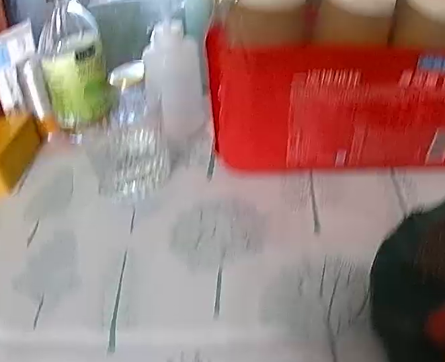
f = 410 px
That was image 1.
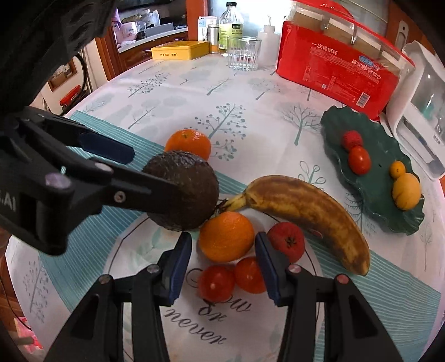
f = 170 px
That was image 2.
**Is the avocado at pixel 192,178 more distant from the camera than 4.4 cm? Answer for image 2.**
yes

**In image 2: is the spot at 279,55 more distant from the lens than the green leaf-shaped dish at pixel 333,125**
yes

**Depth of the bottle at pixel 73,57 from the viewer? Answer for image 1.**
44.1 cm

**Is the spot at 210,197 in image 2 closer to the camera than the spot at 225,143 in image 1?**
yes

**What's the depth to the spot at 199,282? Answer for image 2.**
10.9 cm

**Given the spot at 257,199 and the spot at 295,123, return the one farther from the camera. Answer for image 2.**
the spot at 295,123

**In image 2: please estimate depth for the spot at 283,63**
28.7 cm

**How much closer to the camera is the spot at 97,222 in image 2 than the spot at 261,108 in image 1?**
20.3 cm

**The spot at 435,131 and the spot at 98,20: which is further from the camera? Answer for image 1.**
the spot at 98,20

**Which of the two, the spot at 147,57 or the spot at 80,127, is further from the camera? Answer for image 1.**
the spot at 80,127

